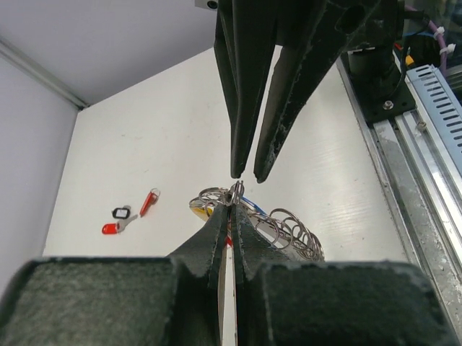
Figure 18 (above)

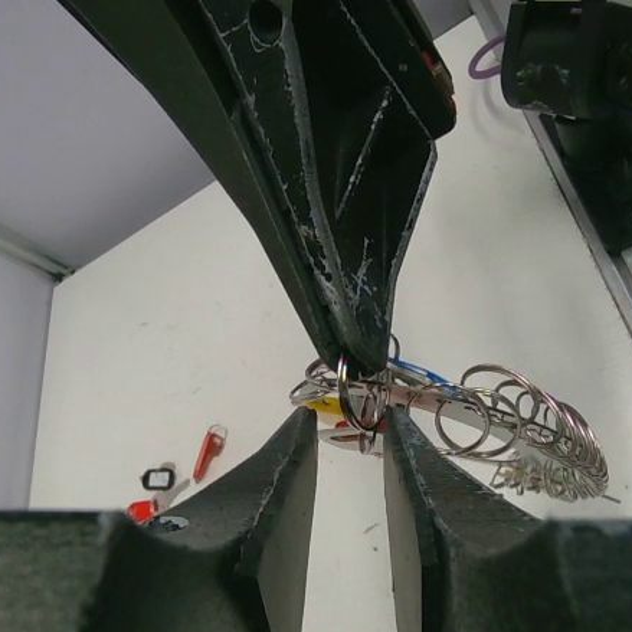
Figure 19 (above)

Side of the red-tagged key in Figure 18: left.
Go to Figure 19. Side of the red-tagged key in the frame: left.
